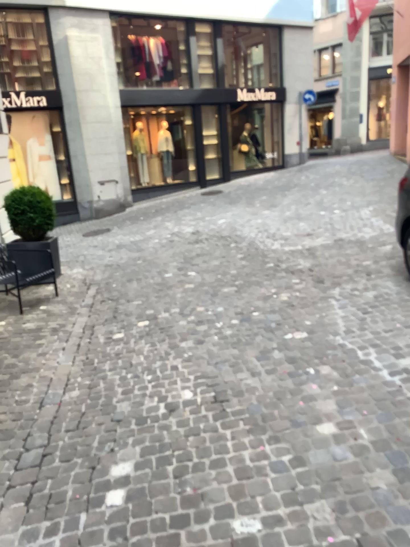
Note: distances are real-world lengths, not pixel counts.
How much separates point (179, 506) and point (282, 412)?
0.84m

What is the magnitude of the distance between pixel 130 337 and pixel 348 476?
8.10ft

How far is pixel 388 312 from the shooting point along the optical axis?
377 centimetres

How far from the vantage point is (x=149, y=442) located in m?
2.48

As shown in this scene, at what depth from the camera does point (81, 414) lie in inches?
113

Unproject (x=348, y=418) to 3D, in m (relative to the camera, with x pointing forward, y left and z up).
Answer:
(2.41, -0.78, -0.82)

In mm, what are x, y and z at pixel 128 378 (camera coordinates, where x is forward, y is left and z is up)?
(3283, 558, -813)

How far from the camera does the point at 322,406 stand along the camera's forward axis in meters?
2.57

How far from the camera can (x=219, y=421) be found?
2.58m

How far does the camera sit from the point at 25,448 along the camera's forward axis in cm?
259

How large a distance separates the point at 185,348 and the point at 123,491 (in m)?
1.59

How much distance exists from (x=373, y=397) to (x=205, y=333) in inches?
65.0

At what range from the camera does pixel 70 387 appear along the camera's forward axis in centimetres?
328

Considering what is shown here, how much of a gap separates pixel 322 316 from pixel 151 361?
5.04ft

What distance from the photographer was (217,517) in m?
1.89

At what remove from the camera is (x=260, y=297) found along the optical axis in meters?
4.63

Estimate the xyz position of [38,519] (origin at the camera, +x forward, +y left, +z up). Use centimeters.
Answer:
(203, 75, -114)

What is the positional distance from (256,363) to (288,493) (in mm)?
1296
